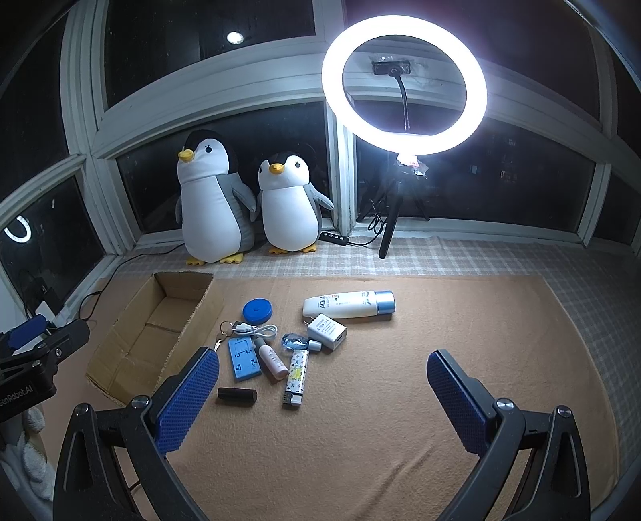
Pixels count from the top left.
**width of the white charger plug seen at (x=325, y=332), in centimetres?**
Maybe 3.7 centimetres.

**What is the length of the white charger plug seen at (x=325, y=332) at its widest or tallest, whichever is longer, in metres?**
0.053 metres.

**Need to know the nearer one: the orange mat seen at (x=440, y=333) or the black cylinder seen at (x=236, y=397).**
The black cylinder, by the look of it.

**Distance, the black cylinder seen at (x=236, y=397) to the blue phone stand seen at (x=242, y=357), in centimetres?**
Somewhere around 6.7 centimetres.

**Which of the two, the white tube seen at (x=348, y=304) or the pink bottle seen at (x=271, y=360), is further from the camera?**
The white tube, by depth.

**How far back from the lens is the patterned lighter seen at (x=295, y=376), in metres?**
The patterned lighter seen at (x=295, y=376) sits about 0.303 metres away.

